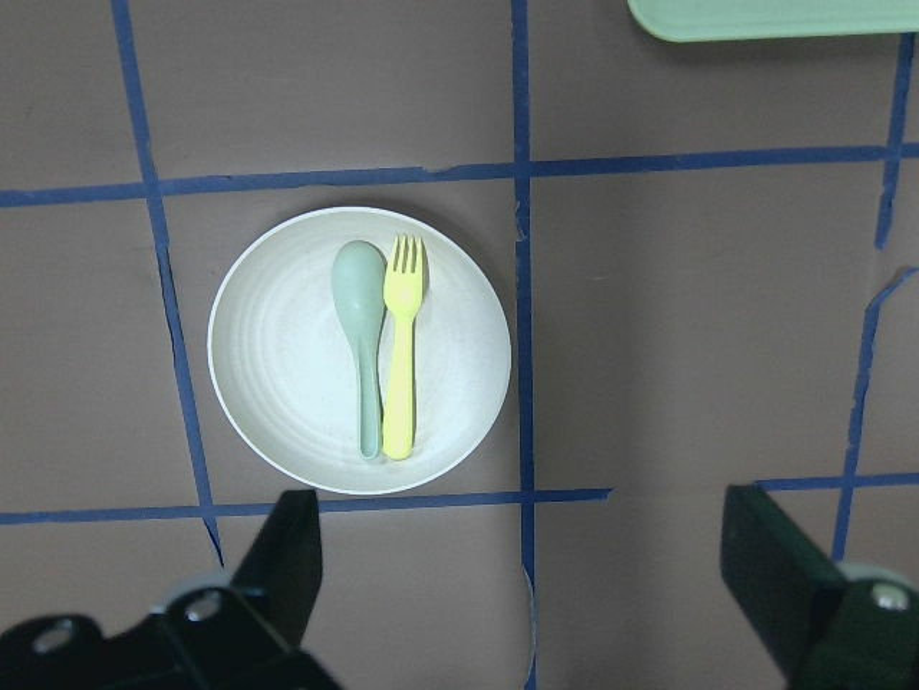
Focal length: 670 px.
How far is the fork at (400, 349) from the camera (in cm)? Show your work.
True span ≈ 15.5 cm
Edges: (395, 459), (406, 236)
Span in the image = √((406 - 395)² + (459 - 236)²) = 223 px
Distance = focal length · true span / span in the image = 670 · 15.5 / 223 = 46.6 cm
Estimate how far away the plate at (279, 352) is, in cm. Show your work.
True span ≈ 20.0 cm
Edges: (252, 244), (464, 457)
Span in the image = √((464 - 252)² + (457 - 244)²) = 301 px
Distance = focal length · true span / span in the image = 670 · 20.0 / 301 = 44.5 cm
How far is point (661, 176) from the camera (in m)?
0.436
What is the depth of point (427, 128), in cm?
42.6
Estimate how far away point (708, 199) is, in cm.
44.0
